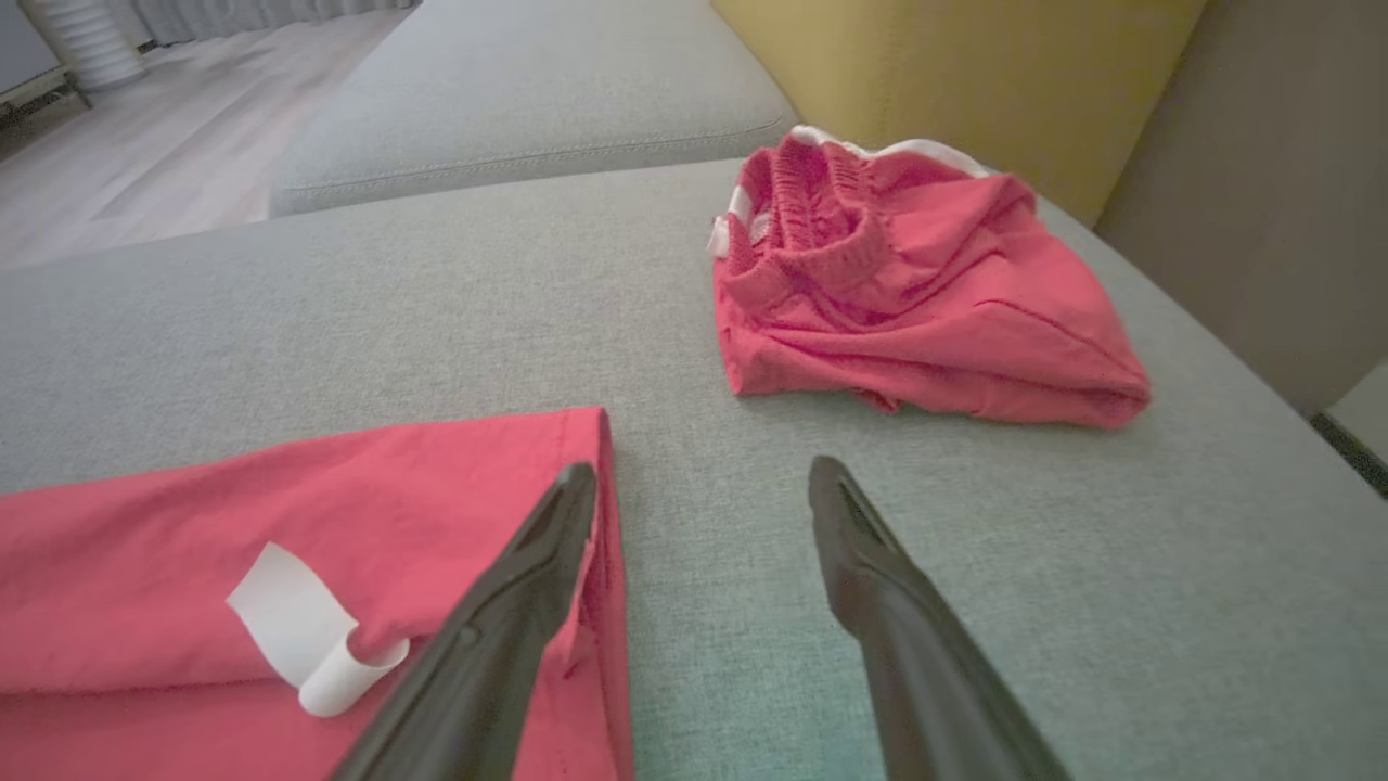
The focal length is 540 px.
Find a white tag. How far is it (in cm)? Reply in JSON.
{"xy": [296, 619], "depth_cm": 13.9}
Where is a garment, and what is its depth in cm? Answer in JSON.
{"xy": [903, 294], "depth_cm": 19.2}
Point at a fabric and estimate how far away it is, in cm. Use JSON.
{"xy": [146, 695], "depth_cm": 14.3}
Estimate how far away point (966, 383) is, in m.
0.193
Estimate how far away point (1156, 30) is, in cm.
42.5
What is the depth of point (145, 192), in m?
1.365
